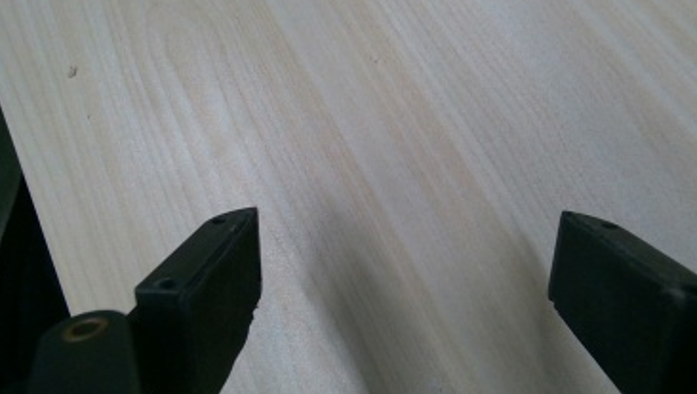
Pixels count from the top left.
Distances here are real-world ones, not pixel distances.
Question: So how far is pixel (419, 111) from pixel (530, 25)?
Answer: 43 millimeters.

Question: What distance separates pixel (164, 193) from the camera?
Answer: 141 millimeters.

Question: Find the depth of pixel (488, 80).
Answer: 125 millimeters.

Question: What's the z-distance of pixel (419, 111) from the camera?
Answer: 127 millimeters.

Question: Does pixel (454, 362) lie beyond 200 millimeters of the camera? Return a boolean.
Answer: False

